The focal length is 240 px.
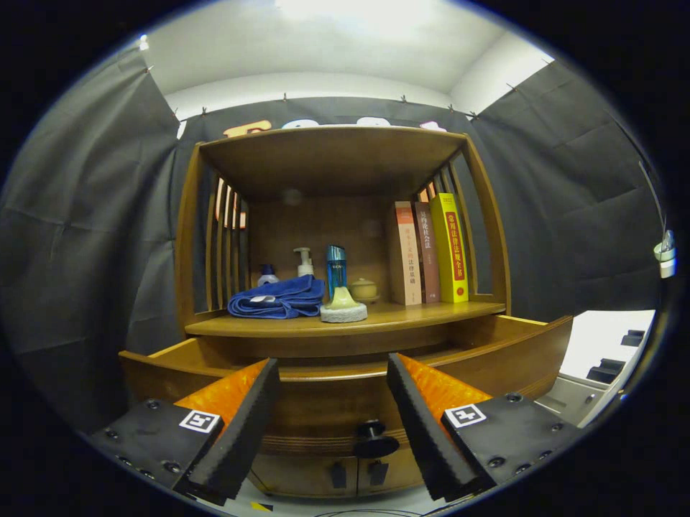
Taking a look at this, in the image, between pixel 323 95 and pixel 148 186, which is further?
pixel 323 95

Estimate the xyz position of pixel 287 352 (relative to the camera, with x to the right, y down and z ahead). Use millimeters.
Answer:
(-130, 251, 495)

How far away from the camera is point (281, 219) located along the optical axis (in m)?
0.721

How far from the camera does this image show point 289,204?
2.393ft

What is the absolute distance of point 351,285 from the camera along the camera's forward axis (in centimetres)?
64.5

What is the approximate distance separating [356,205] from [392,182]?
0.485ft

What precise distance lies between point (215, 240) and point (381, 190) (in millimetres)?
519

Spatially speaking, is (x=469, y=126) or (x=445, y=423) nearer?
(x=445, y=423)

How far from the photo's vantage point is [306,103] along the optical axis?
124.2 cm

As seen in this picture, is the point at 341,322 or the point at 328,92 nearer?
the point at 341,322

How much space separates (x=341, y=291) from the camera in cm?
40.1

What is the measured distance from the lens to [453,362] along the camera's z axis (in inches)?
6.01

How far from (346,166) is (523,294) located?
46.96 inches

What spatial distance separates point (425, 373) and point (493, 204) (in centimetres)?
39.5

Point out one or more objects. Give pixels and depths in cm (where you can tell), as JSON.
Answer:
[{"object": "countertop", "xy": [422, 314]}, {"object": "white pump bottle", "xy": [305, 261], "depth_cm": 67.6}, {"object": "blue bottle", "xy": [336, 269], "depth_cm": 65.2}, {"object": "small lidded jar", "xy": [364, 289], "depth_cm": 62.1}, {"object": "small blue-capped bottle", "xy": [268, 274], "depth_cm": 65.6}]

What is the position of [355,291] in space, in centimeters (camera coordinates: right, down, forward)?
(2.9, 10.3, 63.1)

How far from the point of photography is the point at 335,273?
65.3cm

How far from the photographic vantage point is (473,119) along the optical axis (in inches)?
50.65
